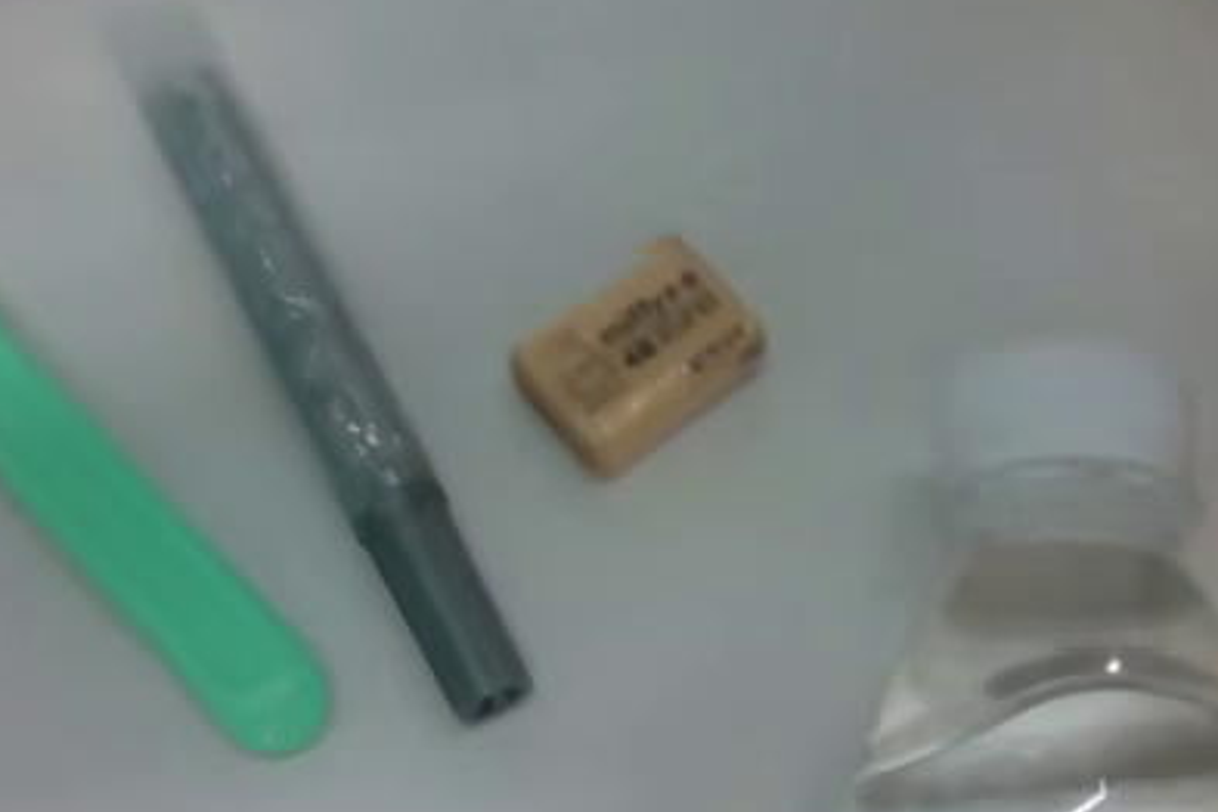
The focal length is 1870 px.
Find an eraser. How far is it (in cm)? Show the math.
Pixel: (649, 354)
Endpoints: (553, 423), (729, 290)
Apparent span = √((729 - 553)² + (423 - 290)²) = 221 px
Actual span ≈ 3.2 cm
Depth = focal length · actual span / apparent span = 1870 · 3.2 / 221 = 27.1 cm
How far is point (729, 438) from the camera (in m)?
0.274
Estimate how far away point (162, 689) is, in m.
0.257
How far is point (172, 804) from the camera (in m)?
0.251
